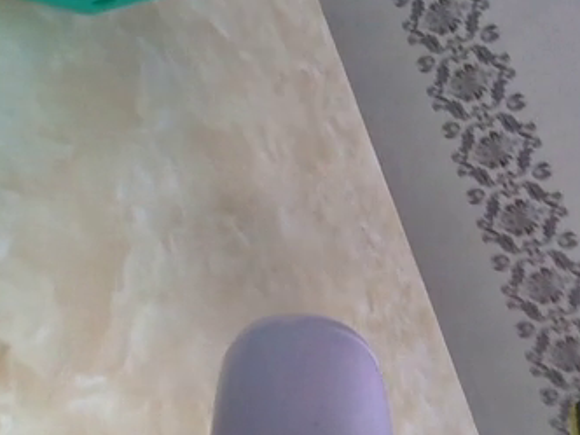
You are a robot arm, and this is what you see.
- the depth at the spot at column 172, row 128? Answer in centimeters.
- The depth is 29.2 cm.
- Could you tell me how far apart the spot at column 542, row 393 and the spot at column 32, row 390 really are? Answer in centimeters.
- Estimated: 48.7 cm.
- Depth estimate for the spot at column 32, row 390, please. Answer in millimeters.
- The camera is 183 mm from the spot at column 32, row 390.
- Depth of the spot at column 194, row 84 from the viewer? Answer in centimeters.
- I'd estimate 32.3 cm.
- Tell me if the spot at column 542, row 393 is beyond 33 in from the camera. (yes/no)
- no
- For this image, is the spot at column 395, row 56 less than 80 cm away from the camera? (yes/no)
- yes
